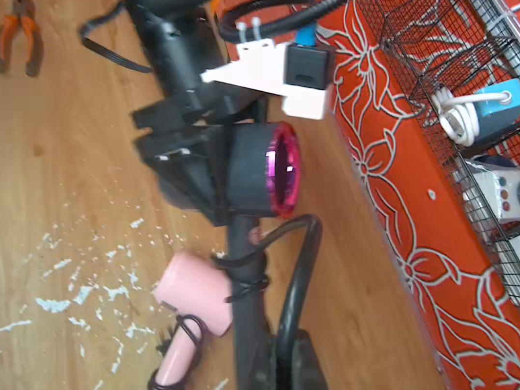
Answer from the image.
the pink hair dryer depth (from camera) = 44.0 cm.
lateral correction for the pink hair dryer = Left.
